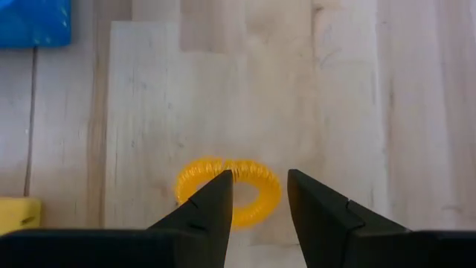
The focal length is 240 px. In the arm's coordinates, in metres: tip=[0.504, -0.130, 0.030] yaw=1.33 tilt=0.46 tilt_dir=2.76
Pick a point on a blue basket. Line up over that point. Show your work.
Blue basket: pixel (35, 19)
Where the gripper would land: (257, 175)
Error right in the image ≈ -0.106 m
Error up in the image ≈ 0.074 m
Image right, in the arm's axes = (cos(yaw), sin(yaw)) = (cos(1.33), sin(1.33)) = (0.238, 0.971)
Image up, in the arm's axes = (-sin(yaw), cos(yaw)) = (-0.971, 0.238)
Move = error right × image right + error up × image up = -0.106 × (0.238, 0.971) + 0.074 × (-0.971, 0.238) = (-0.097, -0.085) m
Goal = tip + move = (0.504, -0.130) + (-0.097, -0.085) = (0.407, -0.215) m
Distance to move = √((-0.097)² + (-0.085)²) = 0.129 m
Lined up before moving (within 0.02 m)? 0.129 ≥ 0.02, so no
